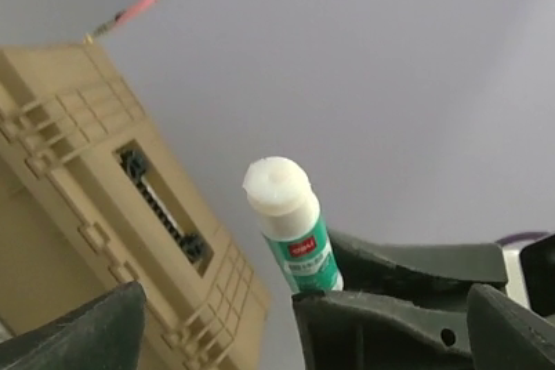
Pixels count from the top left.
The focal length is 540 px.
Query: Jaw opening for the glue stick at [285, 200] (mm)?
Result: 17
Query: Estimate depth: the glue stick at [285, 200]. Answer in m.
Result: 0.146
